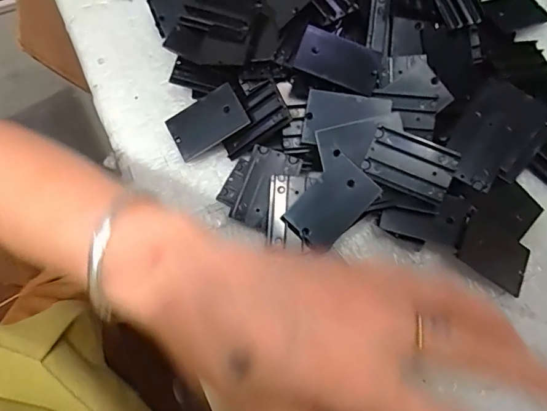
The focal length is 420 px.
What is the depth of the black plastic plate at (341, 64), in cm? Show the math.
Opposite edges: (298, 46), (376, 77)
Physical span ≈ 5.7 cm
Apparent span = √((376 − 298)² + (77 − 46)²) = 84 px
Distance from the camera = focal length × physical span / apparent span = 420 × 5.7 / 84 = 28.5 cm
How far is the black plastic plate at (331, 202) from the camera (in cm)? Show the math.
Opposite edges: (363, 171), (300, 238)
Physical span ≈ 5.9 cm
Apparent span = √((363 − 300)² + (238 − 171)²) = 92 px
Distance from the camera = focal length × physical span / apparent span = 420 × 5.9 / 92 = 26.9 cm
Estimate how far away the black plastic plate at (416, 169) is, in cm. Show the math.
Opposite edges: (368, 147), (451, 182)
Physical span ≈ 5.7 cm
Apparent span = √((451 − 368)² + (182 − 147)²) = 90 px
Distance from the camera = focal length × physical span / apparent span = 420 × 5.7 / 90 = 26.6 cm
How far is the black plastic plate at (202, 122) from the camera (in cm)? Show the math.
Opposite edges: (175, 144), (241, 102)
Physical span ≈ 5.6 cm
Apparent span = √((241 − 175)² + (144 − 102)²) = 78 px
Distance from the camera = focal length × physical span / apparent span = 420 × 5.6 / 78 = 30.2 cm
